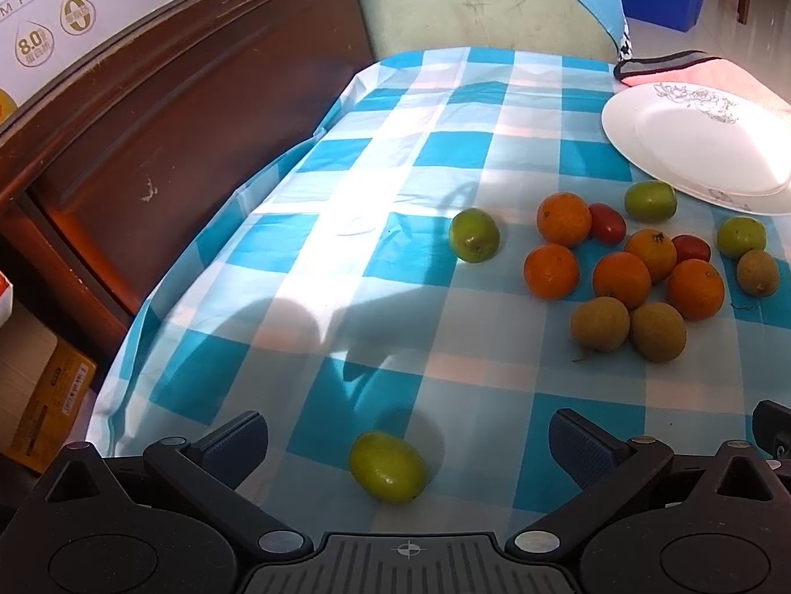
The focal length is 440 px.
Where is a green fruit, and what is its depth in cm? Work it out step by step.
Pixel: (388, 466)
Endpoints: (352, 443), (422, 491)
Size in the image = √((422 − 352)² + (491 − 443)²) = 85 px
Real size ≈ 3.6 cm
Distance = focal length × real size ÷ size in the image = 440 × 3.6 ÷ 85 = 18.6 cm
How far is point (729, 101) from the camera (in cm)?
30.6
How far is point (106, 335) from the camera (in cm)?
29.3
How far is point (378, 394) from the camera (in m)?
0.22
